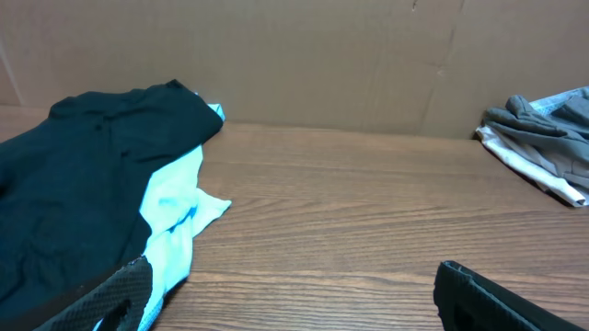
Based on this photo, what's the distance between pixel [466, 112] and the brown cardboard wall at [304, 55]? I need it in inches. -> 15.6
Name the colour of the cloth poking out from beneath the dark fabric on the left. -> Light blue
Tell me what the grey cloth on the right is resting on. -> A wooden surface
I want to know how far pixel [280, 249] is from the camera. I need it in inches. -> 12.8
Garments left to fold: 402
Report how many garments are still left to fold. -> 402 garments
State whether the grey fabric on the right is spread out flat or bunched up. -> It is bunched up in layers.
